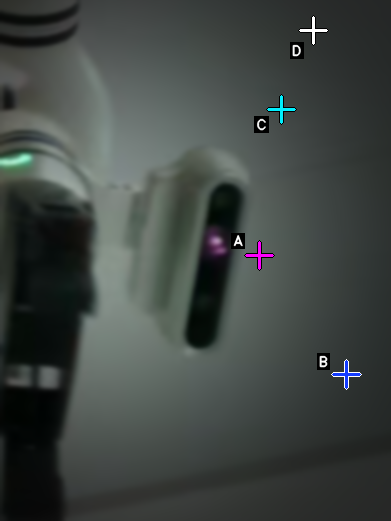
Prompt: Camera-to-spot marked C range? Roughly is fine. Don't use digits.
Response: one hundred forty-five centimetres

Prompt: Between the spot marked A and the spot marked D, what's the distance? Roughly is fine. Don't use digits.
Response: twenty-nine centimetres

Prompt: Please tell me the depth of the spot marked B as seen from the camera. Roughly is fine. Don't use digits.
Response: one hundred forty-five centimetres

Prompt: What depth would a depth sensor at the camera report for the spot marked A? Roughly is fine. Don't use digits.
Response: one hundred forty-five centimetres

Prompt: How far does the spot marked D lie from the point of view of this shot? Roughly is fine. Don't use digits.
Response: one hundred forty-five centimetres

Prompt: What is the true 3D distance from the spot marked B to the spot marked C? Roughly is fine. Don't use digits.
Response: thirty-four centimetres

